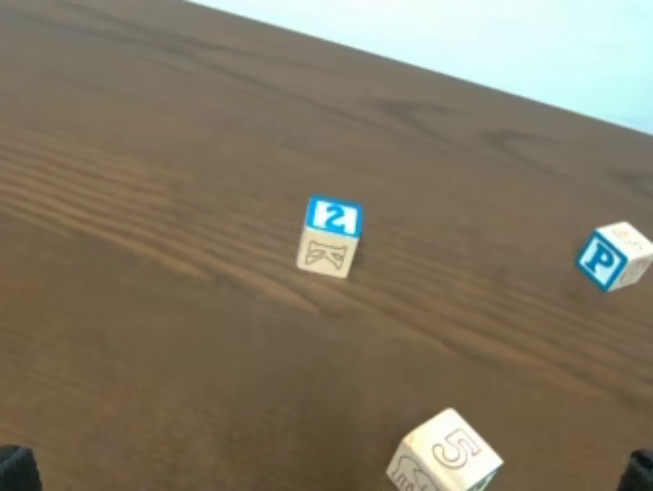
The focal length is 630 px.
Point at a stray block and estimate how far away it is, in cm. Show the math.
Pixel: (333, 217)
Endpoints: (321, 274), (338, 202)
Span in the image = √((338 − 321)² + (274 − 202)²) = 74 px
True span ≈ 4.0 cm
Distance = focal length × true span / span in the image = 630 × 4.0 / 74 = 34.1 cm
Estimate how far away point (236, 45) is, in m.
0.545
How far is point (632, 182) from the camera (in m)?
0.501
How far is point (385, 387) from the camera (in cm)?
29.9
